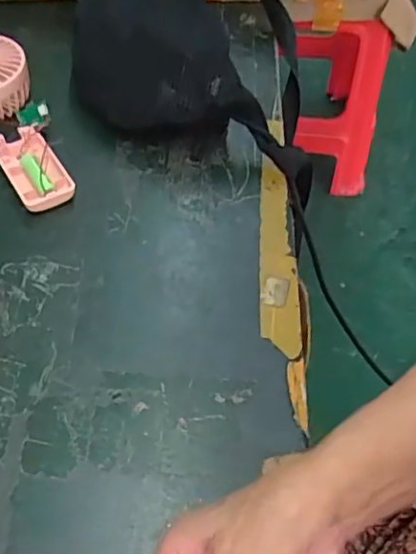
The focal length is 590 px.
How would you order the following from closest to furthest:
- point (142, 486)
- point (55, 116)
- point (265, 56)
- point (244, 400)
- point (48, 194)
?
point (142, 486) < point (244, 400) < point (48, 194) < point (55, 116) < point (265, 56)

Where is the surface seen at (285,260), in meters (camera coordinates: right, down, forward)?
(0.059, -0.012, 0.471)

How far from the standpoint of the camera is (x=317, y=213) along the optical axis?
153.5 centimetres

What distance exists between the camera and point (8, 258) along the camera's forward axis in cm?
45.9

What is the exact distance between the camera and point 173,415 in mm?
384

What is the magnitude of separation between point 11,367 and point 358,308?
110.9 cm

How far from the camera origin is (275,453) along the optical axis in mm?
372

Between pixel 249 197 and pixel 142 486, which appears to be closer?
pixel 142 486

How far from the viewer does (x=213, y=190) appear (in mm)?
514

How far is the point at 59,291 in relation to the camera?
0.442 m

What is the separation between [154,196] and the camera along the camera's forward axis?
1.674ft

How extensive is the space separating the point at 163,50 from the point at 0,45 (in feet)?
0.533

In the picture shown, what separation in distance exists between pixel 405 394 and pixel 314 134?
123.7 cm

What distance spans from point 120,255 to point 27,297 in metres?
0.081

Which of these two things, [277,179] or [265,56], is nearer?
[277,179]

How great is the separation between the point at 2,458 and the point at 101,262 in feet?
0.560

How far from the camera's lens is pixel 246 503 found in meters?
0.277

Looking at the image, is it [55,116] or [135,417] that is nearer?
[135,417]

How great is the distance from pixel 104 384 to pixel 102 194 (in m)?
0.185

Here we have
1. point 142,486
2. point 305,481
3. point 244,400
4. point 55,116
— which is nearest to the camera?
point 305,481

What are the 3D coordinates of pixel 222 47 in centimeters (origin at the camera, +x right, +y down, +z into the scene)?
(1.0, -19.3, 52.5)

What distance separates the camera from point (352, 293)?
4.654 ft

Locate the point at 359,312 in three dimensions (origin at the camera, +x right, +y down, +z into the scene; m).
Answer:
(0.345, 0.087, 1.392)
